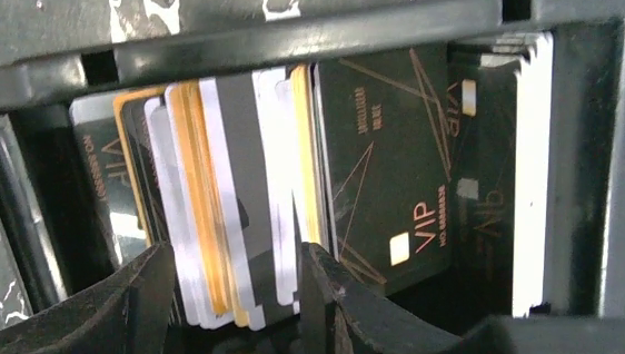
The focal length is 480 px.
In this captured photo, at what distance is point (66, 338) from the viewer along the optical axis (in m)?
0.069

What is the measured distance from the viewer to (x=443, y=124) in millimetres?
179

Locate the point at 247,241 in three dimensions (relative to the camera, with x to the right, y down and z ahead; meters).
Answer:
(-0.023, 0.023, 0.169)

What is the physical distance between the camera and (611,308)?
0.142 metres

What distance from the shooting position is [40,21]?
15.8 cm

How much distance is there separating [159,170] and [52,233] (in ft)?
0.130

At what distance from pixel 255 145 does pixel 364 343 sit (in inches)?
3.89

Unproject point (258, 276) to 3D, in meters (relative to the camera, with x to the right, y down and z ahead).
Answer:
(-0.020, 0.037, 0.175)

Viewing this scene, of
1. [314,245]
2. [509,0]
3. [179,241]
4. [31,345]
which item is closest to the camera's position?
[31,345]

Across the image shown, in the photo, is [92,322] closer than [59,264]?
Yes

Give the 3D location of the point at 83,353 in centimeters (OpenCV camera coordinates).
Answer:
(-3.4, 2.6, 6.7)

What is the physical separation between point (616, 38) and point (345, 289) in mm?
83

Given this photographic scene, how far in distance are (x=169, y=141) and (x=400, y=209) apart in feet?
0.290

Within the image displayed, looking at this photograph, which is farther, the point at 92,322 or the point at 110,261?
the point at 110,261

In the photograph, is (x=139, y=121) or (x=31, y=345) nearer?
(x=31, y=345)

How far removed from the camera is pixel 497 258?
0.167 metres

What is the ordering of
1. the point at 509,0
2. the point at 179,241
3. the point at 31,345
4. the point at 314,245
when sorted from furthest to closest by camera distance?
1. the point at 179,241
2. the point at 314,245
3. the point at 509,0
4. the point at 31,345

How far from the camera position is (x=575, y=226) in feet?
0.454

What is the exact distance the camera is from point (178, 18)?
16.8cm

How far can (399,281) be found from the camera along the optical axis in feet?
0.636

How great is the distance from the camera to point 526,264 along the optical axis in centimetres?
15.4
